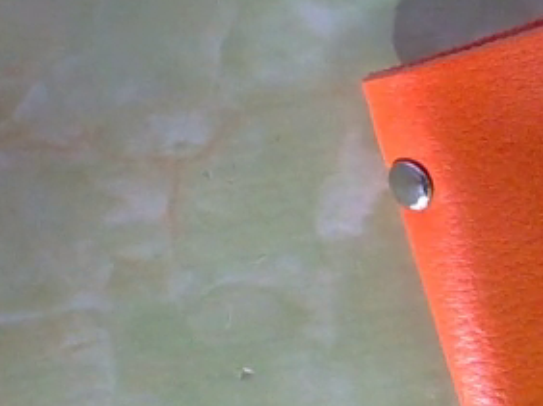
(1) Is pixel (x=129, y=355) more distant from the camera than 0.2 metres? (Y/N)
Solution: N
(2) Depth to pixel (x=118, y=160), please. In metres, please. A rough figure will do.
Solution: Estimated at 0.10 metres.
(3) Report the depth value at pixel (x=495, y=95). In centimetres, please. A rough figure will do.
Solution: I'd say 9 centimetres.
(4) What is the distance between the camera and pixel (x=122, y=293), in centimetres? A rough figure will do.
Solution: It's 11 centimetres away.
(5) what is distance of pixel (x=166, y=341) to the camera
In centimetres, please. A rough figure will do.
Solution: The camera is 11 centimetres from pixel (x=166, y=341).
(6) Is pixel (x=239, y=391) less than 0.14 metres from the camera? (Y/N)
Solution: Y
